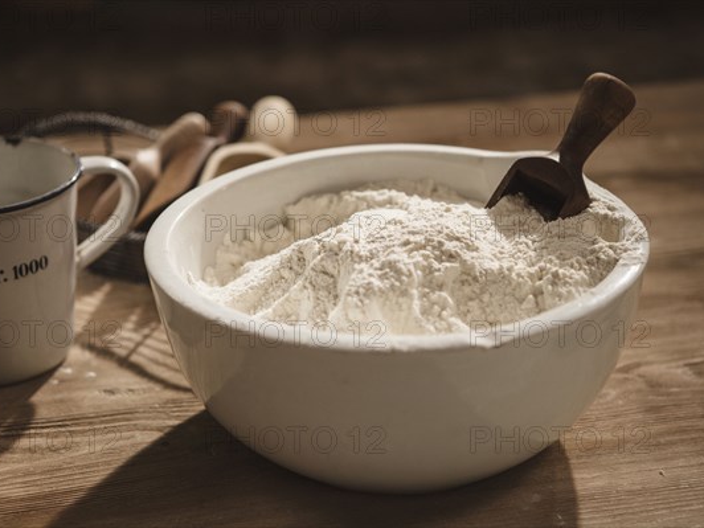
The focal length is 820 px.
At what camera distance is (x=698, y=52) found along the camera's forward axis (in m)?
2.58

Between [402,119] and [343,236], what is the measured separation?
725 mm

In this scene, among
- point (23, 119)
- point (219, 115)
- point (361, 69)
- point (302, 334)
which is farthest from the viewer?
point (361, 69)

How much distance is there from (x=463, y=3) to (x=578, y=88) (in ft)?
2.45

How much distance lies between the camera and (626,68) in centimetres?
248

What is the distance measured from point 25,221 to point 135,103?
177cm

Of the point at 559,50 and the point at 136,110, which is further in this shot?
the point at 559,50

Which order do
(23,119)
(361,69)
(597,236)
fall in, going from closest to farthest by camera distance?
(597,236) → (23,119) → (361,69)

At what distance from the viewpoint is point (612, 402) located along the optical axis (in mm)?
626

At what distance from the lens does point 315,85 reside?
7.85ft

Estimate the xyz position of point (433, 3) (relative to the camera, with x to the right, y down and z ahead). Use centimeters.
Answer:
(29, -92, 288)

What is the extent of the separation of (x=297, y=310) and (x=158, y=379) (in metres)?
0.20

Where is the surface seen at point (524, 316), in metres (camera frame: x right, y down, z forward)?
(0.10, 0.03, 0.49)

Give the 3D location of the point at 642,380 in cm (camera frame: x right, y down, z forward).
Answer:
(23, 9, 65)

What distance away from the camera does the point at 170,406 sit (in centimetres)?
63

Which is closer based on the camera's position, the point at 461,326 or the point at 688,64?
the point at 461,326

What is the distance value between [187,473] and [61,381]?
0.18 m

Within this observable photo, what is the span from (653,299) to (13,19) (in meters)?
2.59

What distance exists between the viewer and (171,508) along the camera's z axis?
0.52 metres

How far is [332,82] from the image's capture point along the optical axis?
241cm

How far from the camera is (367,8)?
2.79m

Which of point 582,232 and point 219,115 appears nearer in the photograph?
point 582,232

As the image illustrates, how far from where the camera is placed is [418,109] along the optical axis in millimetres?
1270
